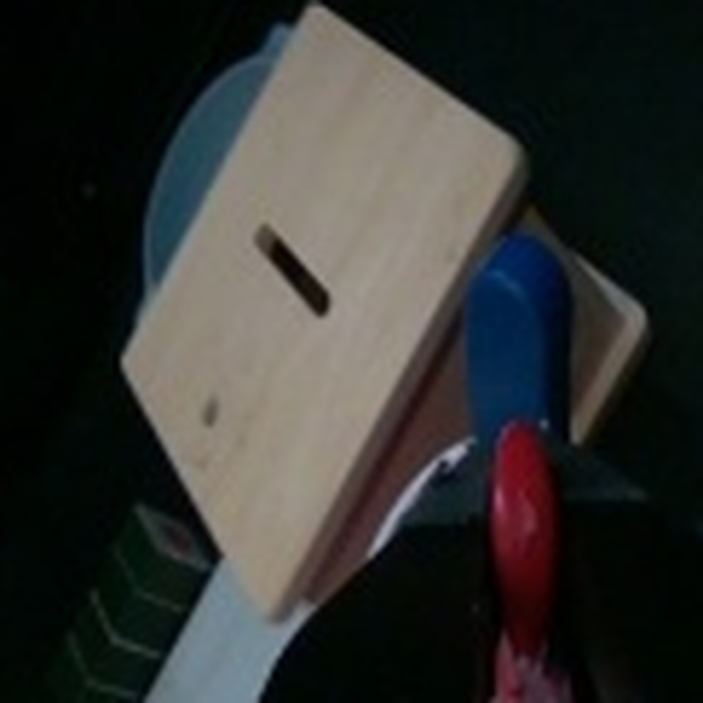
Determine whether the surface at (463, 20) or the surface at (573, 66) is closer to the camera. surface at (573, 66)
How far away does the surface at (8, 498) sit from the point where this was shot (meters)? 0.723
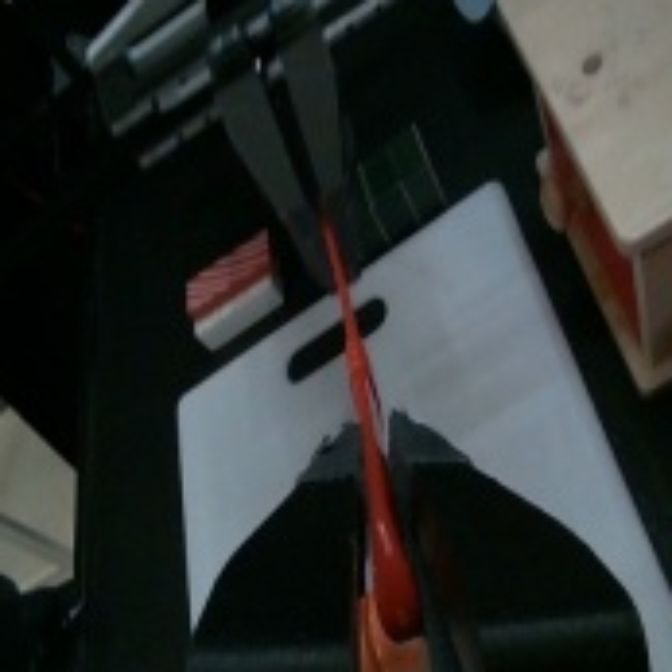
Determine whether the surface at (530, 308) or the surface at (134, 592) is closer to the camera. surface at (530, 308)
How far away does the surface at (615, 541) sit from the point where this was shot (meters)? 0.288
